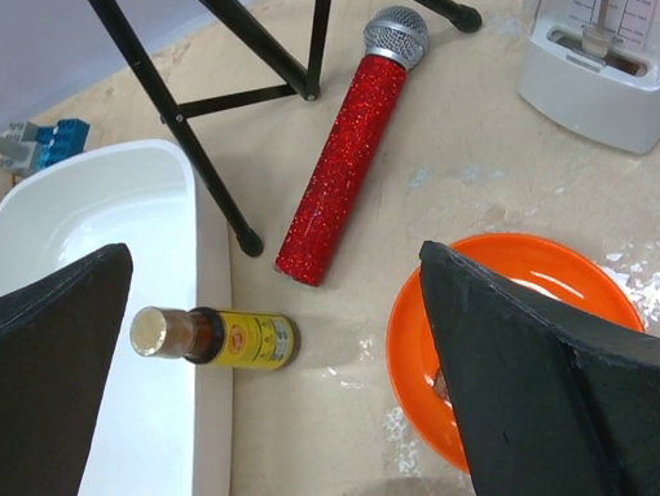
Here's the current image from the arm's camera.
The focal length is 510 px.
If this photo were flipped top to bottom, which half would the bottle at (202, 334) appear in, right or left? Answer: Left
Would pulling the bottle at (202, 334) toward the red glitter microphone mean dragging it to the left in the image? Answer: No
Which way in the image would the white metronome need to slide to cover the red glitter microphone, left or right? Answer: Left
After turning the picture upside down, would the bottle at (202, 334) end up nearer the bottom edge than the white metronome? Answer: No
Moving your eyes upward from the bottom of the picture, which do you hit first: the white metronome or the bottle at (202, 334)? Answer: The bottle
